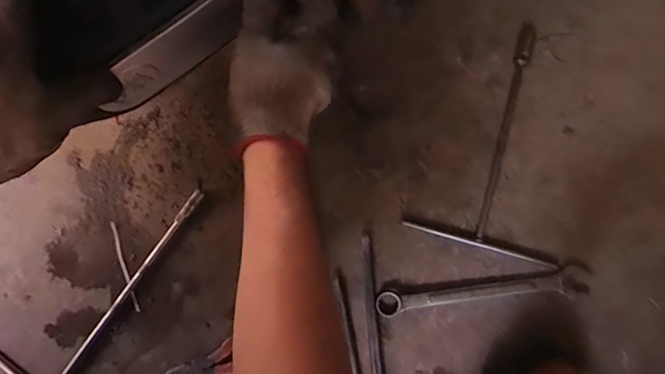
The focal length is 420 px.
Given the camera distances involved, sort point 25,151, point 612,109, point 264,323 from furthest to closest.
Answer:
point 612,109, point 264,323, point 25,151

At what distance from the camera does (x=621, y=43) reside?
58.3cm

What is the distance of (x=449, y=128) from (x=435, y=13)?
0.18 meters

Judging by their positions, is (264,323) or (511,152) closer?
(264,323)

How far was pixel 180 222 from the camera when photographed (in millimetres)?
530

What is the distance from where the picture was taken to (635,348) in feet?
1.64

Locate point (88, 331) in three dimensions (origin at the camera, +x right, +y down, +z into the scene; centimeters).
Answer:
(-29.9, 17.7, 50.9)

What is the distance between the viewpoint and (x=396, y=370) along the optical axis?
503 millimetres

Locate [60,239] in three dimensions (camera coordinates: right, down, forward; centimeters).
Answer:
(-35.2, 6.8, 53.7)

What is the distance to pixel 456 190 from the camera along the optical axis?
1.782ft

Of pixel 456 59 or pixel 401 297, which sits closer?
pixel 401 297

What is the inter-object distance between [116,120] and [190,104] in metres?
0.10

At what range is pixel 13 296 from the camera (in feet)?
1.73

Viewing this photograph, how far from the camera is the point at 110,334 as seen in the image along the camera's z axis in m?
0.51

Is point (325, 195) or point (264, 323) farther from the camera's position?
point (325, 195)

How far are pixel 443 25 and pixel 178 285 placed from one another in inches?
20.03

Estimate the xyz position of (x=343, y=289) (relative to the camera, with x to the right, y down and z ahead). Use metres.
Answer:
(0.013, 0.127, 0.512)

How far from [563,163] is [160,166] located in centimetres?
53.6

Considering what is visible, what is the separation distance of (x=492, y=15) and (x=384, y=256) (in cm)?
38.0

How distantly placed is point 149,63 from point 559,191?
50.9 centimetres

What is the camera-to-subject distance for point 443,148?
0.55 metres

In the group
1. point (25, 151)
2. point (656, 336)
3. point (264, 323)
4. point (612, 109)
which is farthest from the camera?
point (612, 109)

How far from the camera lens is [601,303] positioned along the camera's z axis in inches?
20.43
